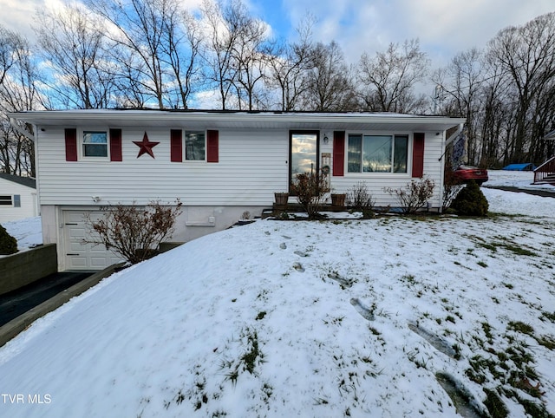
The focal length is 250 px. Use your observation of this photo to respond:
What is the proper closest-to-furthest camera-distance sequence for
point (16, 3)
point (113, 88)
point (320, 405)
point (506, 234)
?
point (320, 405)
point (506, 234)
point (16, 3)
point (113, 88)

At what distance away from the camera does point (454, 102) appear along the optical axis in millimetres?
32344

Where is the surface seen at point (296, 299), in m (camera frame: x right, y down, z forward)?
(0.20, 0.99, 2.78)

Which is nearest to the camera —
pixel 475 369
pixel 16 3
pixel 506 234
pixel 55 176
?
pixel 475 369

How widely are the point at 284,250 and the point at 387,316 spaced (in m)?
2.01

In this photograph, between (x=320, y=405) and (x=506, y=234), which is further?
(x=506, y=234)

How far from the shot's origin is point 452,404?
1.76 m

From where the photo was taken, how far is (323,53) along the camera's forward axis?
67.9 feet

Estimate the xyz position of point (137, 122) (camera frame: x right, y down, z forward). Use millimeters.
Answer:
(-4189, -2581, 7609)

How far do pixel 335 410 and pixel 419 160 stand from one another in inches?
328

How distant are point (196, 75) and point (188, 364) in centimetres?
2155

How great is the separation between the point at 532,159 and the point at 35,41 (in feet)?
156

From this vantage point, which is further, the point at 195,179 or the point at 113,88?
the point at 113,88

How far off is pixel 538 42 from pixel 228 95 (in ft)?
110

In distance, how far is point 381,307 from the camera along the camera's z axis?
2686 mm

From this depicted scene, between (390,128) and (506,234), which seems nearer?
(506,234)

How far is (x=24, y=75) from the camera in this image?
2083 centimetres

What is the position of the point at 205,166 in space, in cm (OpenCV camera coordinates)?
(-235, -136, 825)

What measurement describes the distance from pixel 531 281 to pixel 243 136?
7.38 metres

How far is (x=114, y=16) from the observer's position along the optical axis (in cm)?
1677

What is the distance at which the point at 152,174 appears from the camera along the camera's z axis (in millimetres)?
8164

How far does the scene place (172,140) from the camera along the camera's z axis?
8102 mm

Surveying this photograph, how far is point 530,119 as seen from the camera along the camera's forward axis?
28.9 metres
